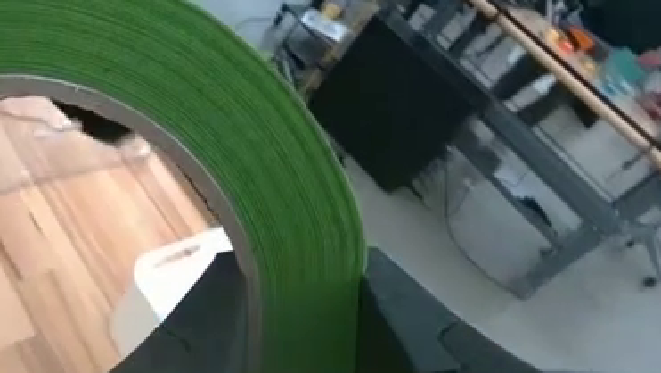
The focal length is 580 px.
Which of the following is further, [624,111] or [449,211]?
[449,211]

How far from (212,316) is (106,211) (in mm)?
530

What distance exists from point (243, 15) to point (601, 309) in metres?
2.390

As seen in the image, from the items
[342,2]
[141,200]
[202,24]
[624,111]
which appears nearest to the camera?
[202,24]

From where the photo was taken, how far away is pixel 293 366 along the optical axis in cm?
9.8

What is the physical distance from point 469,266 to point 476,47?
3.227 feet

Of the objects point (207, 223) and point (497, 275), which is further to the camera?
point (497, 275)

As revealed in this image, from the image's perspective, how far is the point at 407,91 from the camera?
257.5 cm

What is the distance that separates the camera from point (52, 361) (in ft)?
1.405

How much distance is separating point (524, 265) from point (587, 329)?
397mm

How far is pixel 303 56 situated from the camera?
3057 millimetres

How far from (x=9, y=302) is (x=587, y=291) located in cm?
327.5

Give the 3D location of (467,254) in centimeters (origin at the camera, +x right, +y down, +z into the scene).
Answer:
(61.3, 31.0, 281.2)

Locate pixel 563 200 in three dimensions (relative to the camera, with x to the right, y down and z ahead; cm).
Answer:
(94.7, 5.7, 258.8)

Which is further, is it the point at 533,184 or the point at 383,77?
the point at 533,184

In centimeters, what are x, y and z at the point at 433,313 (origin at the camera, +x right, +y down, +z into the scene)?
(1.3, 1.7, 8.1)

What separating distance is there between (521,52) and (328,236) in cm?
278.0

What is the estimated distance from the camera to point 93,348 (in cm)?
45.7

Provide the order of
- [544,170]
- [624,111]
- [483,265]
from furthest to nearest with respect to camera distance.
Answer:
[483,265]
[544,170]
[624,111]

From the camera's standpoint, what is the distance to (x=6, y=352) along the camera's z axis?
409 mm

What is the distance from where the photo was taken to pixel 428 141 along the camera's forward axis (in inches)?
103.44

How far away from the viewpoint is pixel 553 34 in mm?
2615

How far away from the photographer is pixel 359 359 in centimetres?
8.1
